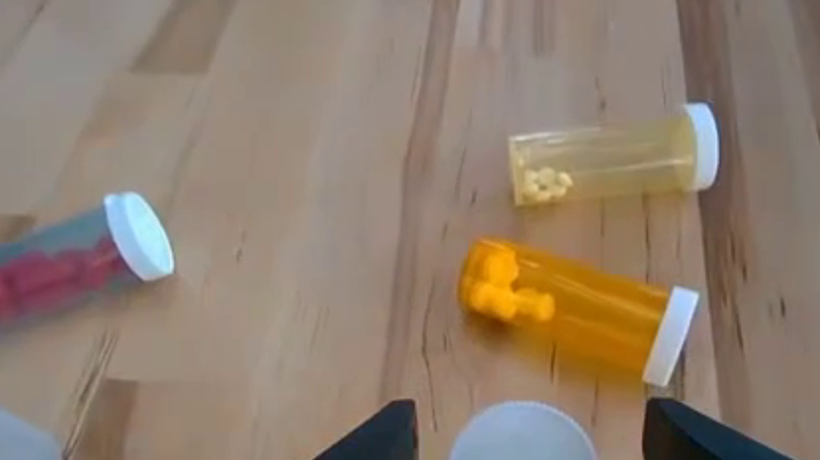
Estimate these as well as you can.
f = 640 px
Prompt: In this frame rotated by 180 degrees, is the white cap at pixel (137, 228) to the left or right of the bottle at pixel (615, 320)?
Response: right

Prompt: If this photo were flipped top-to-bottom, would the white cap at pixel (137, 228) appear to the right or left of the bottle at pixel (615, 320)?
Response: left

